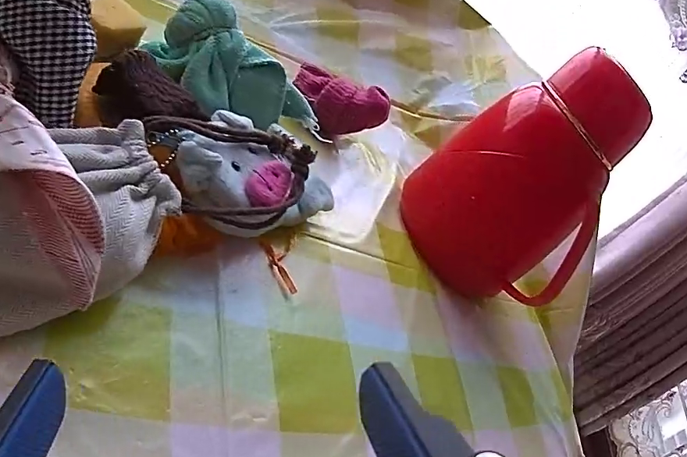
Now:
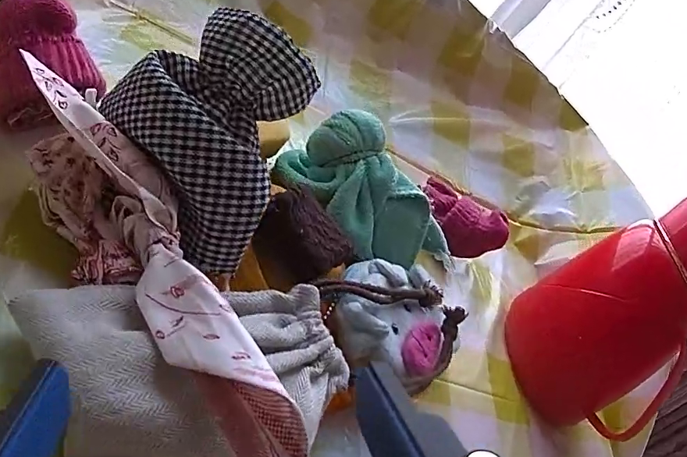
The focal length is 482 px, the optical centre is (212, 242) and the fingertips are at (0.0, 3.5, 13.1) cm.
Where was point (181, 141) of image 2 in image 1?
[14, 13]
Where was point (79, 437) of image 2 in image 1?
out of view
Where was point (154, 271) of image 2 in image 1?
out of view
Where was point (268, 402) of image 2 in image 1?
[61, 188]
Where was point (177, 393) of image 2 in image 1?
out of view
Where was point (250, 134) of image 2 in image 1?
out of view
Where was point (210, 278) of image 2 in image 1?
[32, 111]
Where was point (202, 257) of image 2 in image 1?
[38, 109]
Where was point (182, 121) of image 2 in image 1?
out of view
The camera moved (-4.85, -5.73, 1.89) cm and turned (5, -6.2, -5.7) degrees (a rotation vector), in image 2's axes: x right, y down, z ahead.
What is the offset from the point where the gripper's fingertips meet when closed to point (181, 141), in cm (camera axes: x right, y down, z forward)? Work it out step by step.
Match in image 1: (14, 13)
Lens distortion: too large to triangulate
Depth by eye ≈ 19.1 cm
Right of the camera = (x − centre x) × depth ÷ focal length = (181 − 212) × 19.1 ÷ 482 = -1.2 cm
Down from the camera = (y − centre y) × depth ÷ focal length = (141 − 242) × 19.1 ÷ 482 = -4.0 cm
From the fingertips = (right, down, depth) − fingertips = (-1.2, -4.0, 19.1) − (0.0, 3.5, 13.1) = (-1.2, -7.5, 6.0) cm
Between the fingers? no
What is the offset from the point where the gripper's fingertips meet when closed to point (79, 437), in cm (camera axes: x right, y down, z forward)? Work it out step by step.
Match in image 1: out of view, so can't triangulate
Depth by eye ≈ 14.7 cm
Right of the camera ≈ -4.4 cm
Down from the camera ≈ 6.5 cm
From the fingertips = (right, down, depth) − fingertips = (-4.4, 6.5, 14.7) − (0.0, 3.5, 13.1) = (-4.4, 3.0, 1.6) cm
Between the fingers? no
